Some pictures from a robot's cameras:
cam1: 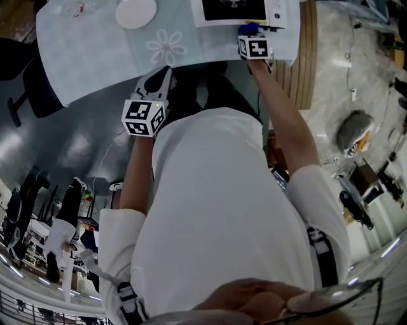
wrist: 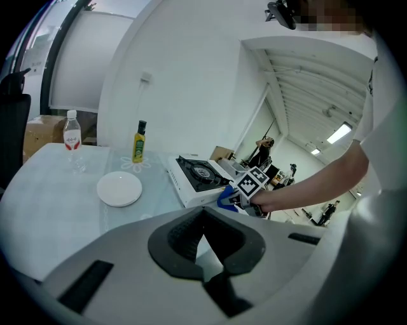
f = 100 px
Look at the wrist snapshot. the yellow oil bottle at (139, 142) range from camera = 0.388 meters
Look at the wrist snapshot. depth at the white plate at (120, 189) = 0.262 meters
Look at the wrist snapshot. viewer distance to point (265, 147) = 1.769 meters
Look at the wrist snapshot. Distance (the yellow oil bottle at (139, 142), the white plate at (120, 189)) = 0.219 meters
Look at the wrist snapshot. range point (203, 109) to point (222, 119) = 0.398 meters
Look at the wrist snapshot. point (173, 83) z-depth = 0.817 meters
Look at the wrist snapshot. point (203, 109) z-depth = 1.176 meters
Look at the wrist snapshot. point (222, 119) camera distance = 1.438 meters
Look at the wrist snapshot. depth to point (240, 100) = 1.400 meters
